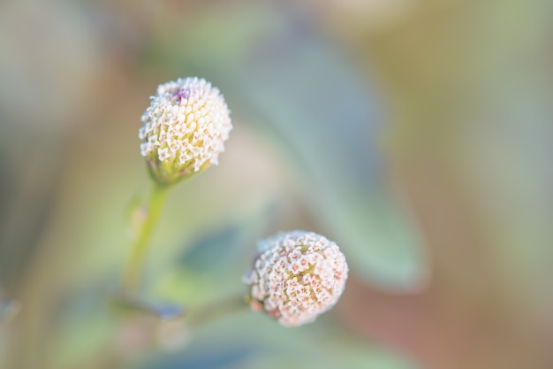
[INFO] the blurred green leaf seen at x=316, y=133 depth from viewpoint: 5.4 in.
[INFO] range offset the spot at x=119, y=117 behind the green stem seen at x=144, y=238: 2.0 in.
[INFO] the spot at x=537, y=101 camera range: 7.0 in.
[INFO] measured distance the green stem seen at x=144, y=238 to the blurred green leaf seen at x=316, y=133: 1.5 in.
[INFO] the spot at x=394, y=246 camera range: 5.2 in.
